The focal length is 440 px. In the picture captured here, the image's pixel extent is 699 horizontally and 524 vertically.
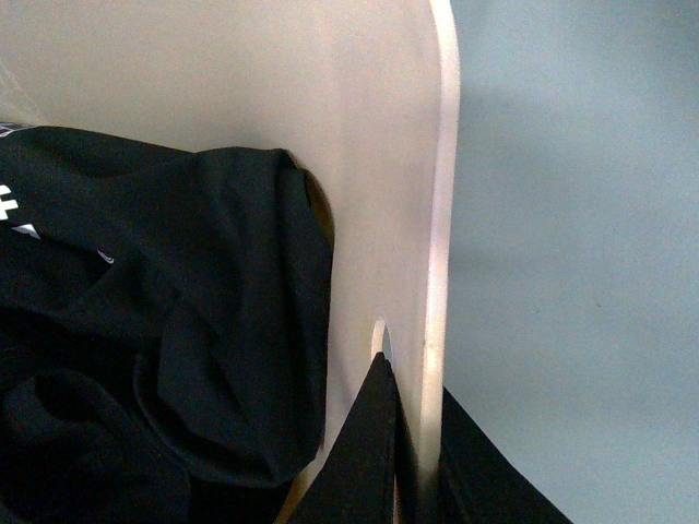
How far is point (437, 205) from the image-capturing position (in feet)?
0.230

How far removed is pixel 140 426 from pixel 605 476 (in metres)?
0.319

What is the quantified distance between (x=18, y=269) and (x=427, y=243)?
0.759 ft

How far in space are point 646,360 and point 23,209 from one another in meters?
0.412

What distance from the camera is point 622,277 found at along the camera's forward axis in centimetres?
32.1

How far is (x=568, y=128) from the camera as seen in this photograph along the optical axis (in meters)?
0.315

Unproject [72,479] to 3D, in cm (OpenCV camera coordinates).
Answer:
(-13.1, 10.1, 20.4)

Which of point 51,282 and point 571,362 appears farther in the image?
point 571,362

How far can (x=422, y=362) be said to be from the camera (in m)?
0.072

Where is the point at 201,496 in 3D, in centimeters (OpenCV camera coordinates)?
(-7.1, 11.0, 20.7)

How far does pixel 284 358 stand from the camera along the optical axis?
0.619 ft

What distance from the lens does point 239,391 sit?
186mm

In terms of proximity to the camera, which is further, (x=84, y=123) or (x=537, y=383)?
(x=537, y=383)

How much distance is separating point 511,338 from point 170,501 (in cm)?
23.4

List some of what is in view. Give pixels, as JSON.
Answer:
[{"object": "slot handle", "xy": [379, 333]}]

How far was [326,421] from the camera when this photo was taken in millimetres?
190

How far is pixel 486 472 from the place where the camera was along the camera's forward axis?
0.065 m

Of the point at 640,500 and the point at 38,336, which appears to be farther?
the point at 640,500
